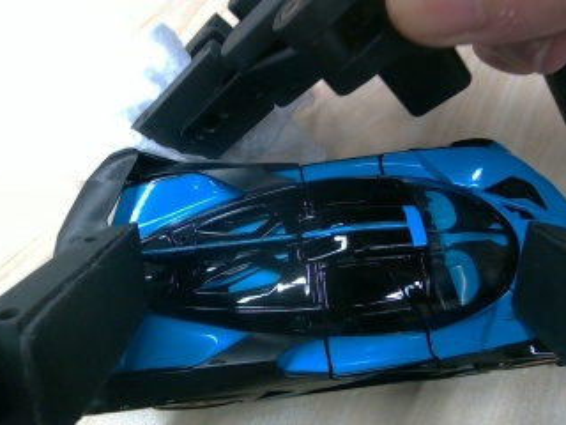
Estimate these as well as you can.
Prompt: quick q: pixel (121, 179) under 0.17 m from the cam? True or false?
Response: True

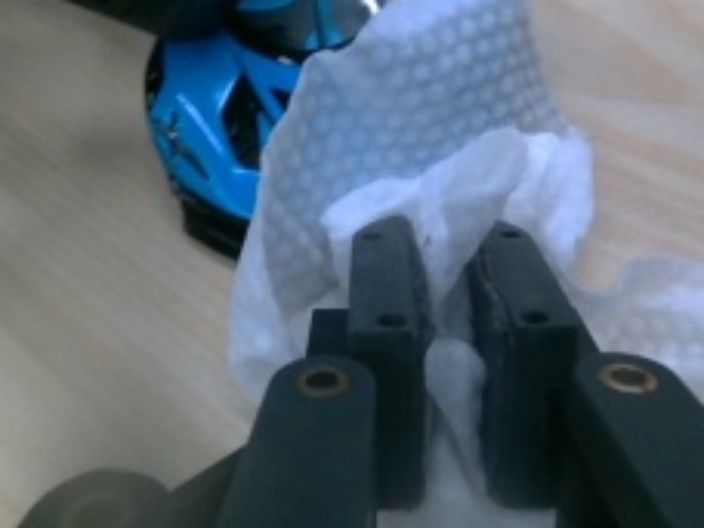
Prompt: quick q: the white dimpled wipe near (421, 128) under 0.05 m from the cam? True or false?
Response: False

